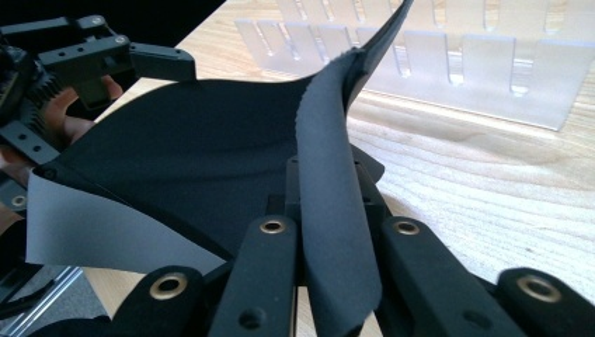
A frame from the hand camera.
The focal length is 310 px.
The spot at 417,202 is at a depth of 0.206m.
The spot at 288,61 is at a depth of 0.323m.
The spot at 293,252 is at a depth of 0.068m.
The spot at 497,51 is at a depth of 0.181m.
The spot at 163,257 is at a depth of 0.156m.
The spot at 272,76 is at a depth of 0.352m.
